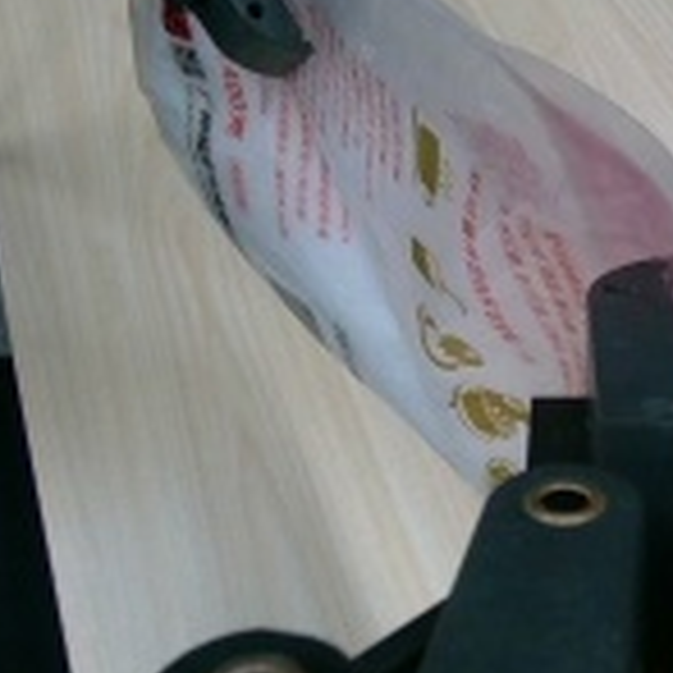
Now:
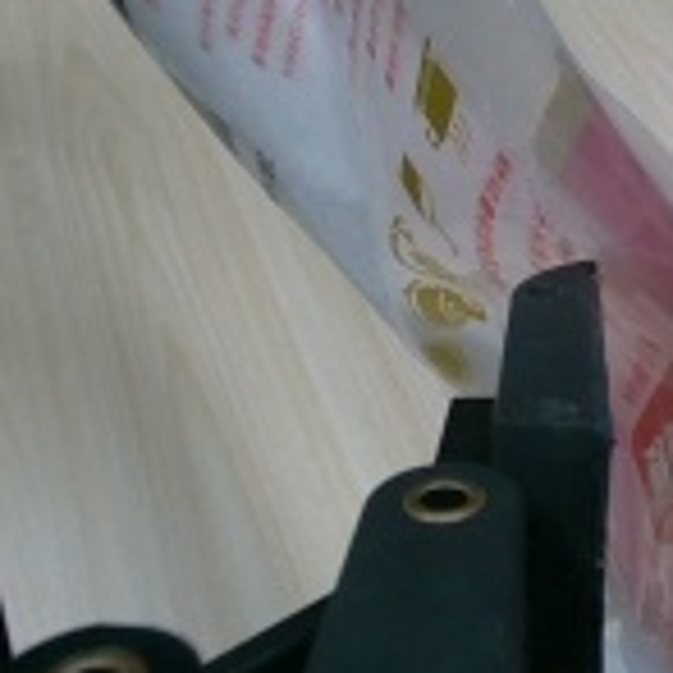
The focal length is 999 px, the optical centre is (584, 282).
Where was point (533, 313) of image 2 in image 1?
on the gripper
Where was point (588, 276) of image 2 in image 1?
moved
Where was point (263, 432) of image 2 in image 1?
[334, 526]
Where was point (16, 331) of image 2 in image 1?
[94, 422]
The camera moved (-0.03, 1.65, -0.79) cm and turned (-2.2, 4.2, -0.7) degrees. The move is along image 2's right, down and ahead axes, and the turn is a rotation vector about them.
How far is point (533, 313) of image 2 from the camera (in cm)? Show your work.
Same point in image 1: it moves with the camera, so can't triangulate
Depth by eye ≈ 9.3 cm
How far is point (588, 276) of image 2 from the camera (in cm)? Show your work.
Same point in image 1: it moved, so can't triangulate
Depth by eye ≈ 10.4 cm
